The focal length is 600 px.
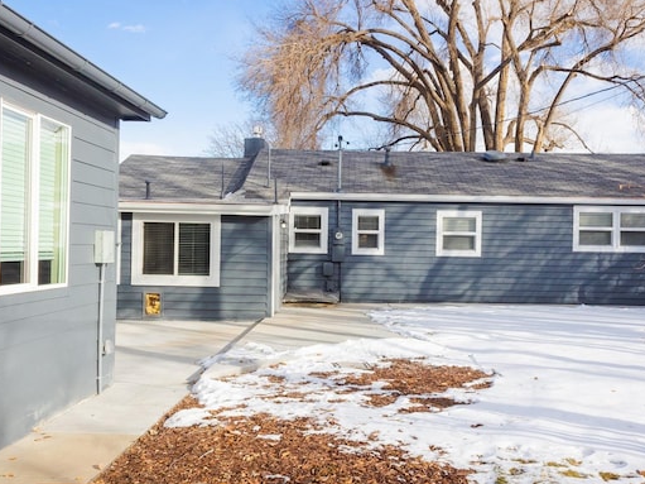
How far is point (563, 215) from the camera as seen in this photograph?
14.2 metres

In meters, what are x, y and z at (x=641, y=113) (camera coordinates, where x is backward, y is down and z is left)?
(-24.20, -5.26, -13.03)

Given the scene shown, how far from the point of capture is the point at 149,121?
255 inches

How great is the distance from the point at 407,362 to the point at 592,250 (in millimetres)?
8701

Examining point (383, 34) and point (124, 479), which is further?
point (383, 34)

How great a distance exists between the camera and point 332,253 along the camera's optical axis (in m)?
14.1

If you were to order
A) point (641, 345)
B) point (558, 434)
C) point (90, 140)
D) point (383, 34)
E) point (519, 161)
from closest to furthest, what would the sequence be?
point (558, 434)
point (90, 140)
point (641, 345)
point (519, 161)
point (383, 34)

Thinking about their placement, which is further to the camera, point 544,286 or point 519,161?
point 519,161

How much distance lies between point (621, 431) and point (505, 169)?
1241 cm

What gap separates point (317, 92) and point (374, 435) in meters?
21.2

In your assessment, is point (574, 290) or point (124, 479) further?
point (574, 290)

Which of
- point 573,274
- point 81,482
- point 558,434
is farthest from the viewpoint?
point 573,274

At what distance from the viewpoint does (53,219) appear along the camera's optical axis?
489cm

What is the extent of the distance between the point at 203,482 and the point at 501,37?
2698cm

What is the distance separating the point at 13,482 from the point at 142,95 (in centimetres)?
347

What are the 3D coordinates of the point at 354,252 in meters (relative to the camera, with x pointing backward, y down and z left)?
(-14.32, 0.24, -0.75)

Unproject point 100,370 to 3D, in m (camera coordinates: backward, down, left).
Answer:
(-5.78, 1.22, 2.09)

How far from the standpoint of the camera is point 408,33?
26771mm

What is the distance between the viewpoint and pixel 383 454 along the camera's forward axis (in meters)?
4.07

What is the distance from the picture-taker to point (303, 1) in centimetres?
2463

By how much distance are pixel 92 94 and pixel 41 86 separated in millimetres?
671

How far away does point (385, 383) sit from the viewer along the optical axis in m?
6.30

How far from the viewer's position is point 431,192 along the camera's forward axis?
46.9ft
